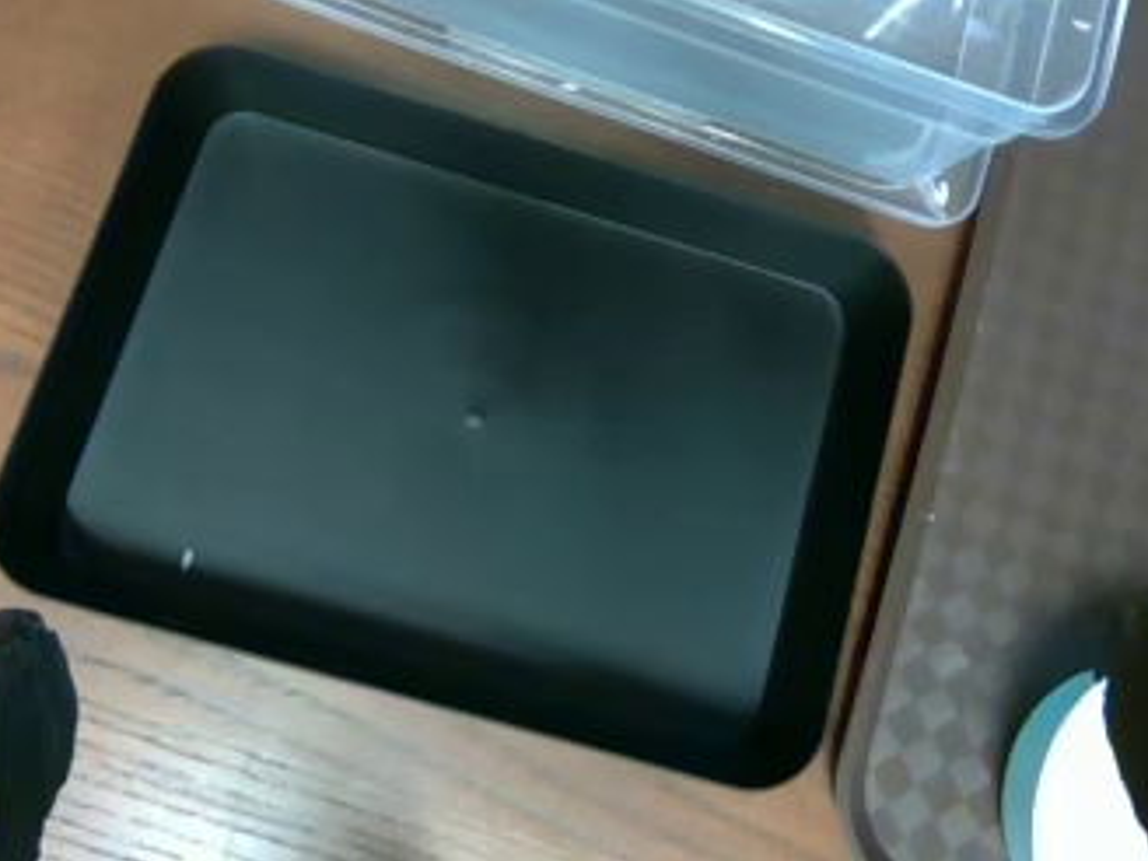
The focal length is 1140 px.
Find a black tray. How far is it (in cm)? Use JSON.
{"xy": [456, 421], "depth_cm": 39.9}
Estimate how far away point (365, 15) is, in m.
0.428
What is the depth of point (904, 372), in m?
0.427
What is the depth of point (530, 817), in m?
0.375
